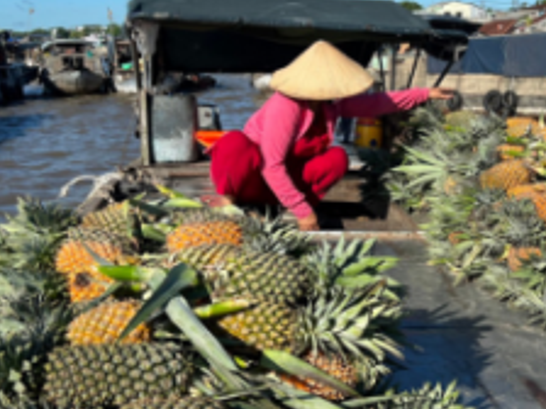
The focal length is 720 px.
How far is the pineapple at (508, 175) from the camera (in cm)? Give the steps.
Opposite edges: (481, 185), (528, 167)
True span ≈ 33.5 cm
Span in the image = √((528 - 481)² + (185 - 167)²) = 50 px
Depth = focal length · true span / span in the image = 720 · 33.5 / 50 = 482.4 cm
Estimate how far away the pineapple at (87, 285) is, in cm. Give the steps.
Opposite edges: (67, 284), (112, 284)
True span ≈ 15.1 cm
Span in the image = 112 - 67 = 45 px
Depth = focal length · true span / span in the image = 720 · 15.1 / 45 = 241.6 cm
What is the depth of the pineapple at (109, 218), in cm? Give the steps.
Opposite edges: (82, 217), (136, 228)
True span ≈ 21.7 cm
Span in the image = √((136 - 82)² + (228 - 217)²) = 55 px
Depth = focal length · true span / span in the image = 720 · 21.7 / 55 = 284.1 cm
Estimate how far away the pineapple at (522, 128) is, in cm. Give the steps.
Opposite edges: (506, 127), (542, 127)
True span ≈ 28.9 cm
Span in the image = 542 - 506 = 36 px
Depth = focal length · true span / span in the image = 720 · 28.9 / 36 = 578.0 cm
